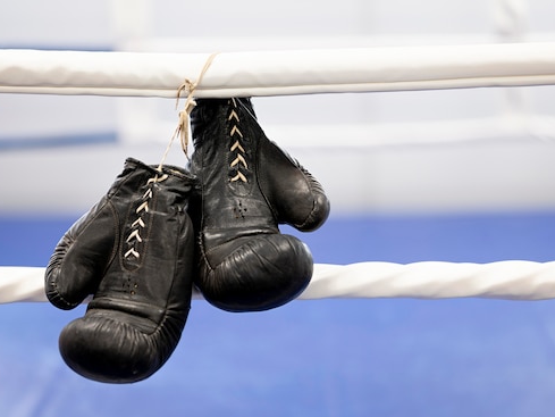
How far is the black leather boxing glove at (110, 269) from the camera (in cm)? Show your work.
Endpoints: (130, 157), (114, 384)
Physical span ≈ 28.1 cm
Span in the image = √((130 - 114)² + (384 - 157)²) = 228 px
Focal length ≈ 2350 px
Depth = focal length × physical span / span in the image = 2350 × 28.1 / 228 = 289.6 cm
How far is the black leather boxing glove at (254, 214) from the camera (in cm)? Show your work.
Endpoints: (248, 98), (260, 311)
Physical span ≈ 26.9 cm
Span in the image = √((260 - 248)² + (311 - 98)²) = 213 px
Depth = focal length × physical span / span in the image = 2350 × 26.9 / 213 = 296.8 cm
